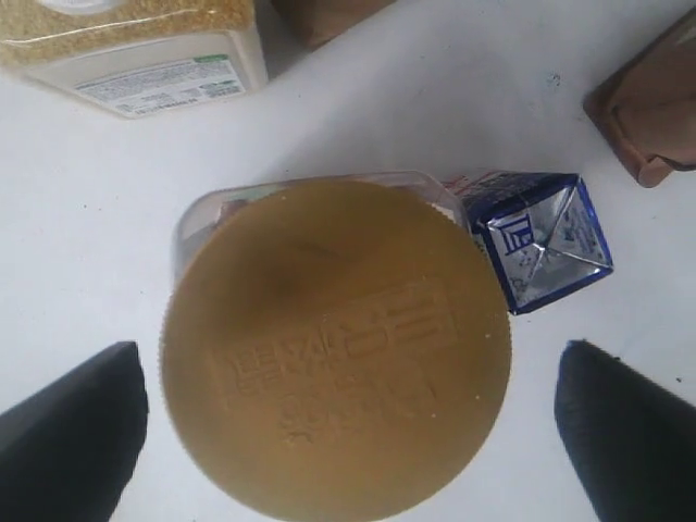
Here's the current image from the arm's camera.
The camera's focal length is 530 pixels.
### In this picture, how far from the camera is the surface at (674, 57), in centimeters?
Around 24.8 cm

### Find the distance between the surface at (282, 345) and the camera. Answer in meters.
Around 0.130 m

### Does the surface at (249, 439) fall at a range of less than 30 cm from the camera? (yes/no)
Yes

